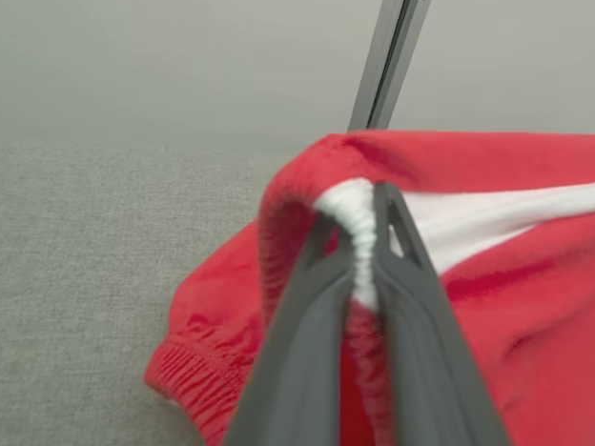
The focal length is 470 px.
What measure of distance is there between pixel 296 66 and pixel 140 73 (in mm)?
196

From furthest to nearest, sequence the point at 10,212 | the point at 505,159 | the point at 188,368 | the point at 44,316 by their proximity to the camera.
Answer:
the point at 10,212 → the point at 44,316 → the point at 188,368 → the point at 505,159

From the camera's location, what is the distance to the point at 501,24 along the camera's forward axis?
610 mm

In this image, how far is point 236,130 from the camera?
67.5 cm

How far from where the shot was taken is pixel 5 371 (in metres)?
0.21

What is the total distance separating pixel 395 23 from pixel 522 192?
1.781ft

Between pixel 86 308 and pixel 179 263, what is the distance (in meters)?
0.05

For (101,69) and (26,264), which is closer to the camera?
(26,264)

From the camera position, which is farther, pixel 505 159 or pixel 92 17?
pixel 92 17

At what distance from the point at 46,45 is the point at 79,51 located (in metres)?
0.04

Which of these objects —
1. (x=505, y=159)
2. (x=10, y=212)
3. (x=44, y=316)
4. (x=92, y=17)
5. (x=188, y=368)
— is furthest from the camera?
(x=92, y=17)

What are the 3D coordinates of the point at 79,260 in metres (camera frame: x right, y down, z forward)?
(-0.108, 0.018, 0.259)

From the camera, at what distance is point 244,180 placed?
35.1cm

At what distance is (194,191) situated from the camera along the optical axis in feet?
1.08

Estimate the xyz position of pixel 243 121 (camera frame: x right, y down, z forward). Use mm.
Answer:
(-73, -144, 668)

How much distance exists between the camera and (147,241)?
27.8 centimetres

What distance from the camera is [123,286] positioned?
0.25m

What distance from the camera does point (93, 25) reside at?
570 millimetres

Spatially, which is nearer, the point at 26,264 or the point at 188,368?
the point at 188,368

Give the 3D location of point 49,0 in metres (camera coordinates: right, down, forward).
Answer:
(-0.280, -0.253, 0.548)

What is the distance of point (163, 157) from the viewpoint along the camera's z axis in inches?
14.35

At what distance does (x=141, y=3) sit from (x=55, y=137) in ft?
0.71

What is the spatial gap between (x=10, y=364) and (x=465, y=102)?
655 millimetres
